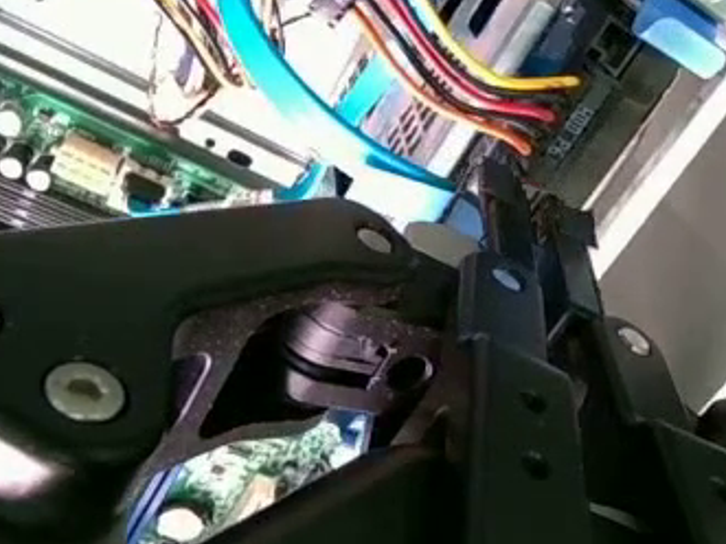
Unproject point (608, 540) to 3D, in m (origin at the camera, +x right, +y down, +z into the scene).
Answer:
(0.025, 0.028, 0.087)

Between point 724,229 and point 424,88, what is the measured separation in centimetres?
12.5

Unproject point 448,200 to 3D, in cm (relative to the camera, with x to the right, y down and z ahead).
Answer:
(1.5, -1.2, 15.1)

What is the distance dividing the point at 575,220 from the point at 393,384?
5.8 cm

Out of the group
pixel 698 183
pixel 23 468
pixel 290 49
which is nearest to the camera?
pixel 23 468

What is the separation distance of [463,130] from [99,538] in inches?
4.72

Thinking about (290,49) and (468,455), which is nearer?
(468,455)

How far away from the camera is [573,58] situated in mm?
161

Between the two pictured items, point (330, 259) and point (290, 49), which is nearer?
point (330, 259)

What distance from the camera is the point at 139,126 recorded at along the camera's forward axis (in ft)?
1.04

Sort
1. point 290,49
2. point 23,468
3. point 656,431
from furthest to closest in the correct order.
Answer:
point 290,49 > point 656,431 > point 23,468

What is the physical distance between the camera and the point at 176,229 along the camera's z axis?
0.10 metres

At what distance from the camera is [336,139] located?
149 millimetres

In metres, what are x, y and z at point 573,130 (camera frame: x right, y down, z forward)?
(0.039, -0.026, 0.158)

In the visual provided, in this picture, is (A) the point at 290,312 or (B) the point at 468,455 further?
(A) the point at 290,312

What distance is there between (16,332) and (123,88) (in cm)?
25.2

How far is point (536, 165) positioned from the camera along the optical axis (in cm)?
16.2

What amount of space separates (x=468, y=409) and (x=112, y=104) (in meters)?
0.26

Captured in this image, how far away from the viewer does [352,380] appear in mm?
114

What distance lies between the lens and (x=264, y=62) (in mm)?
149

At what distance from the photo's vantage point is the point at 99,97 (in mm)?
311

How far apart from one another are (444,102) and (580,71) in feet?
0.09

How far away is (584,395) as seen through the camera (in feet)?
0.39
